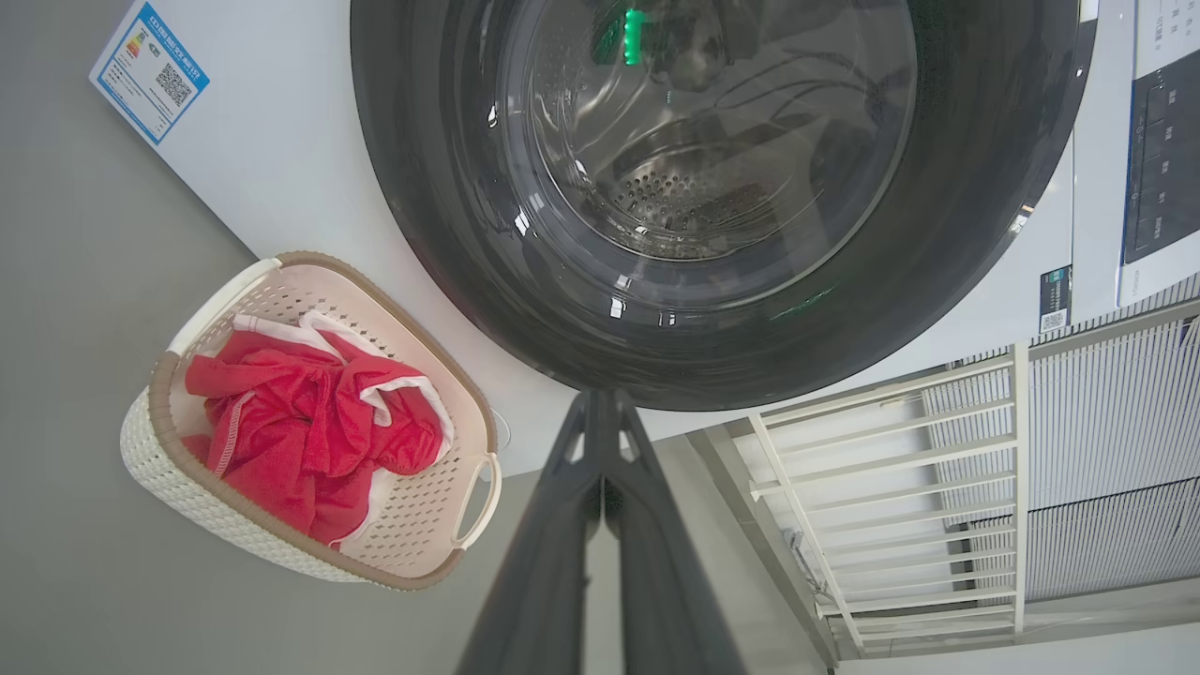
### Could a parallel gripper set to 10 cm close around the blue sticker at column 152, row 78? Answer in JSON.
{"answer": true}

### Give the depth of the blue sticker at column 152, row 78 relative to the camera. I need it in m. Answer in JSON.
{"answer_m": 0.36}

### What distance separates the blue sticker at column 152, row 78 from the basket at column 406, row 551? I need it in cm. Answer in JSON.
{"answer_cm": 47}

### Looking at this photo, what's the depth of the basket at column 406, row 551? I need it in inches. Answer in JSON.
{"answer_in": 17}

